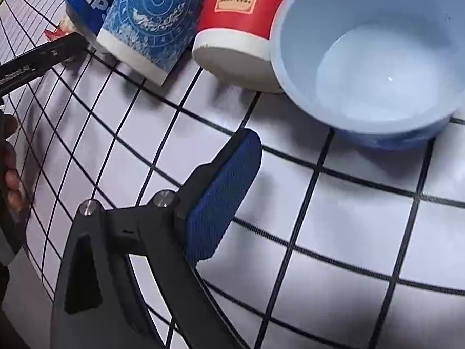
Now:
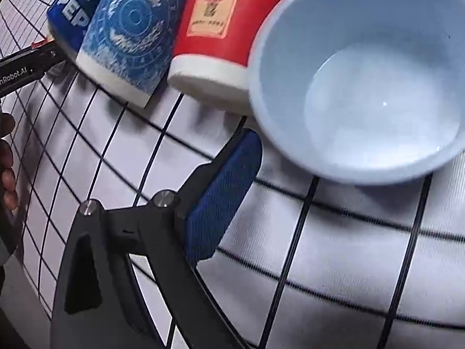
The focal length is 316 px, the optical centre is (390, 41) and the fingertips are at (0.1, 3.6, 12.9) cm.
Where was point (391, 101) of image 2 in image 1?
[396, 76]
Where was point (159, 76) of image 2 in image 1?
[177, 56]
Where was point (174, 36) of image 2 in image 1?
[196, 16]
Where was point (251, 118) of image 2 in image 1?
[267, 94]
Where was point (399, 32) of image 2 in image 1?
[405, 14]
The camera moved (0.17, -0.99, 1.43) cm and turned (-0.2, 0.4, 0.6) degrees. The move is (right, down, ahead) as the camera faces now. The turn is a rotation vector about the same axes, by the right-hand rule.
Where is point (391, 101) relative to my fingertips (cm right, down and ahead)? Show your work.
Same point in image 1: (396, 76)
Lens distortion: small
With the camera's turn undone = (396, 76) rotated by (0.2, -0.4, -0.6) degrees = (394, 75)
Disparity in y = 75 - 101 = -26 px
Pixels from centre = 75 - 41 = 34 px
Depth = (focal length * move down - pixels from centre * move ahead) / disparity = (316 * (-0.99) - 34 * 1.43) / (-26) = (-312.84 - 48.62) / (-26) = -361.46 / (-26) = 13.9 cm
Right of the camera = (x - centre x) * depth / focal length = (391 - 390) * 13.9 / 316 = 0.0 cm
Down from the camera = (y - centre y) * depth / focal length = (101 - 41) * 13.9 / 316 = 2.6 cm
Offset = (right, down, depth) - fingertips = (0.0, 2.6, 13.9) - (0.1, 3.6, 12.9) = (-0.1, -1.0, 1.0) cm
Between the fingers? maybe
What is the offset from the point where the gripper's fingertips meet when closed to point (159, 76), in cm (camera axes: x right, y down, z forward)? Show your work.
Same point in image 1: (177, 56)
Lens distortion: too large to triangulate
Estimated depth: about 13.6 cm
Right of the camera: about -12.5 cm
Down from the camera: about 1.9 cm
Offset = (right, down, depth) - fingertips = (-12.5, 1.9, 13.6) - (0.1, 3.6, 12.9) = (-12.6, -1.7, 0.7) cm
Between the fingers? no
